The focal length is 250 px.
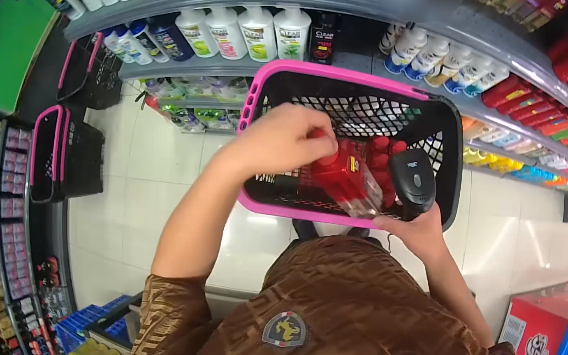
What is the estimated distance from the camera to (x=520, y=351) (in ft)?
2.82

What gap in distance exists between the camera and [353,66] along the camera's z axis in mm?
680

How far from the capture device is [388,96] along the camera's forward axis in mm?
630

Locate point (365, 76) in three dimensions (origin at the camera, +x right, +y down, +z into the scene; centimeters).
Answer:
(19.3, -25.6, 57.5)

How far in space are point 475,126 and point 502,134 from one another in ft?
0.57

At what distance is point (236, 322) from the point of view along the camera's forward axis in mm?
233

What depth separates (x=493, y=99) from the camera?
0.61 m

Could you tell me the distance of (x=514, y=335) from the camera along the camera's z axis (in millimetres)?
1004

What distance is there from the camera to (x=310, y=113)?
1.013 feet

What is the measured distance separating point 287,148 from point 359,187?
0.487ft

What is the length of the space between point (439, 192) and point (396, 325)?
1.664ft

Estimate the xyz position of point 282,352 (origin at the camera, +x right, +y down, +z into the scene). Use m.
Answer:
(-0.009, 0.153, 0.186)

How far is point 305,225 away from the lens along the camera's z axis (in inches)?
53.88

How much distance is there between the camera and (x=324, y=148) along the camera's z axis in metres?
0.30

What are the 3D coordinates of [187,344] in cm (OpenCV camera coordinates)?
(-10.1, 15.4, 19.0)
